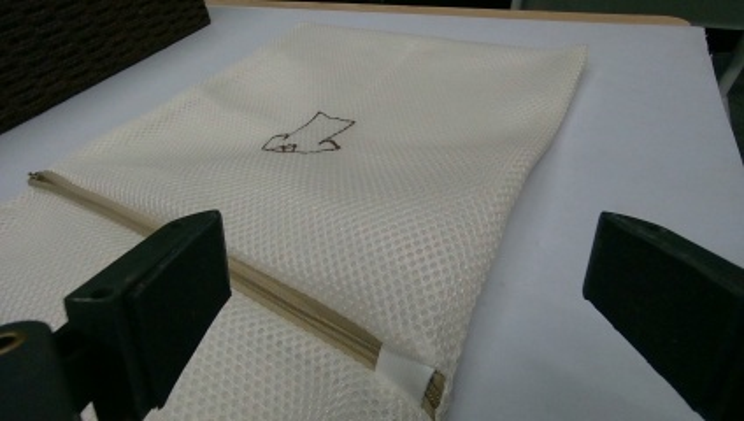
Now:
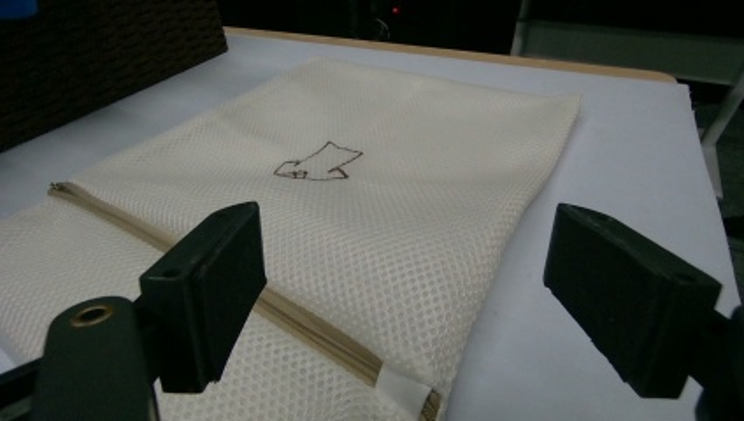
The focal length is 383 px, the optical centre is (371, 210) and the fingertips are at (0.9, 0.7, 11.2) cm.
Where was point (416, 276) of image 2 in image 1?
[414, 249]
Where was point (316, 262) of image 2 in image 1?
[307, 240]
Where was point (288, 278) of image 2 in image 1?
[278, 258]
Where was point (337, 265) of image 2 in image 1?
[329, 242]
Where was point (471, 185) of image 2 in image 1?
[471, 148]
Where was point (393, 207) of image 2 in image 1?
[388, 177]
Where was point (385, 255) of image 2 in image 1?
[379, 228]
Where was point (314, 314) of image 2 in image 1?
[308, 296]
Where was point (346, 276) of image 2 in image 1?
[339, 253]
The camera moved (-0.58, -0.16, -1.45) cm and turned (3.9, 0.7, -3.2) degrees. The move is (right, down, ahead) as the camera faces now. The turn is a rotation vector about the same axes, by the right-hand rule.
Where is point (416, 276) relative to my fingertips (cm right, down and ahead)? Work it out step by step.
In image 1: (414, 249)
Lens distortion: small
With the camera's turn undone = (414, 249) rotated by (-3.9, -0.7, 3.2) degrees = (407, 278)
Shift in x = 407 - 416 = -9 px, too small to triangulate
Depth by eye: about 17.6 cm
Right of the camera = (x - centre x) * depth / focal length = (416 - 371) * 17.6 / 383 = 2.1 cm
Down from the camera = (y - centre y) * depth / focal length = (276 - 210) * 17.6 / 383 = 3.0 cm
Offset = (right, down, depth) - fingertips = (2.1, 3.0, 17.6) - (0.9, 0.7, 11.2) = (1.2, 2.3, 6.4) cm
Between the fingers? no
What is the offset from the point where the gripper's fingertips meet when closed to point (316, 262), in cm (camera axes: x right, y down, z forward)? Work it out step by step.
In image 1: (307, 240)
Lens distortion: small
With the camera's turn undone = (307, 240) rotated by (-3.9, -0.7, 3.2) degrees = (299, 263)
Shift in x = 299 - 316 = -17 px
Pixels from centre = 299 - 371 = -72 px
Depth = (focal length * move right - pixels from centre * move ahead) / shift = (383 * (-0.58) - (-72) * (-1.45)) / (-17) = (-222.14 - 104.4) / (-17) = -326.54 / (-17) = 19.2 cm
Right of the camera = (x - centre x) * depth / focal length = (316 - 371) * 19.2 / 383 = -2.8 cm
Down from the camera = (y - centre y) * depth / focal length = (262 - 210) * 19.2 / 383 = 2.6 cm
Offset = (right, down, depth) - fingertips = (-2.8, 2.6, 19.2) - (0.9, 0.7, 11.2) = (-3.7, 1.9, 8.0) cm
Between the fingers? no
